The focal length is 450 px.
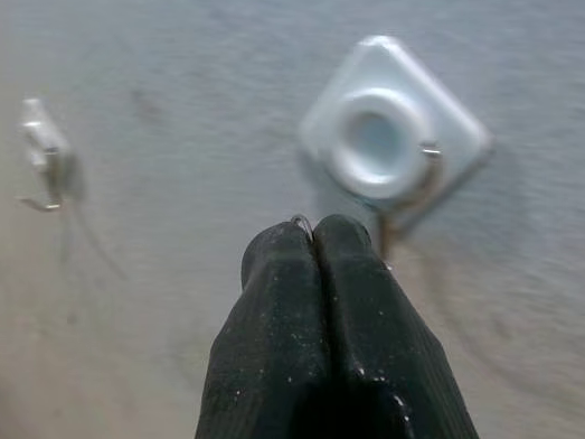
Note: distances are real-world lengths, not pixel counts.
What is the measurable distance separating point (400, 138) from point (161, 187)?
0.119m

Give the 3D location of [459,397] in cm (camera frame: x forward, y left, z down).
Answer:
(6.2, -2.2, 2.4)

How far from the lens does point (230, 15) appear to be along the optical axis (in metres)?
0.150

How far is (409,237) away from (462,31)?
57mm

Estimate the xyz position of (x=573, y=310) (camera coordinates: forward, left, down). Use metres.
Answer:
(0.119, -0.072, 0.024)

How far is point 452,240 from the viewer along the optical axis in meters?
0.130

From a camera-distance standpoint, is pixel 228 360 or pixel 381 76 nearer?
pixel 228 360

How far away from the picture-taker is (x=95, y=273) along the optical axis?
281 mm

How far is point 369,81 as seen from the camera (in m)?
0.126

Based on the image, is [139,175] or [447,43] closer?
[447,43]

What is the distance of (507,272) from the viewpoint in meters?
0.125

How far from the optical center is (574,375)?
4.95 inches

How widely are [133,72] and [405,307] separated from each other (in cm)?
17.1

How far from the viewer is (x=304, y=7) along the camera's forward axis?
0.131 m

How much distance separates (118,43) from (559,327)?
0.638 feet

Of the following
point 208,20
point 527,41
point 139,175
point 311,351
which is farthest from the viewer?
point 139,175

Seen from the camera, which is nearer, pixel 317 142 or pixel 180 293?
pixel 317 142

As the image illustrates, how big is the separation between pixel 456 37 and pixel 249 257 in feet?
0.241

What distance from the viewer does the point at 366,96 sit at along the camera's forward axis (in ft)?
0.415

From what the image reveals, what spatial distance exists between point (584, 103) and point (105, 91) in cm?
18.9

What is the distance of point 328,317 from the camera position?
0.067 m

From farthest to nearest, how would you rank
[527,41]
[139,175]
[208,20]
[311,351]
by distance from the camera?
1. [139,175]
2. [208,20]
3. [527,41]
4. [311,351]

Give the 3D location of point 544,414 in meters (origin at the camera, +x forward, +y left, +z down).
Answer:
(0.136, -0.074, 0.058)
